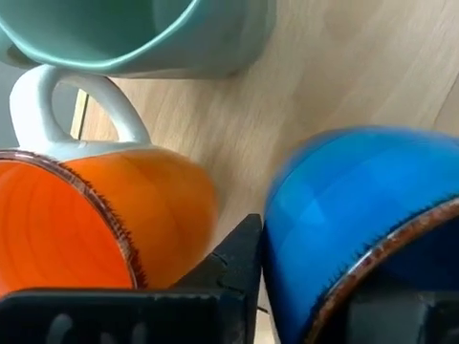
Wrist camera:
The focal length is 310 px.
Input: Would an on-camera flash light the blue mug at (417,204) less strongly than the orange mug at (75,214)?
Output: No.
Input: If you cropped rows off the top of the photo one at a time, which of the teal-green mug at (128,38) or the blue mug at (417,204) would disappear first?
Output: The teal-green mug.
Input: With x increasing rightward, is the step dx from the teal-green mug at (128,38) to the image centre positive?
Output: Yes.
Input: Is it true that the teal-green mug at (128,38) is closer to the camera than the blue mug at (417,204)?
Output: No.
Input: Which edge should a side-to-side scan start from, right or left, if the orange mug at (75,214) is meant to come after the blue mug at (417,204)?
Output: Right.
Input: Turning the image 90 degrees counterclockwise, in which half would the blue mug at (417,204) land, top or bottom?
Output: Top.
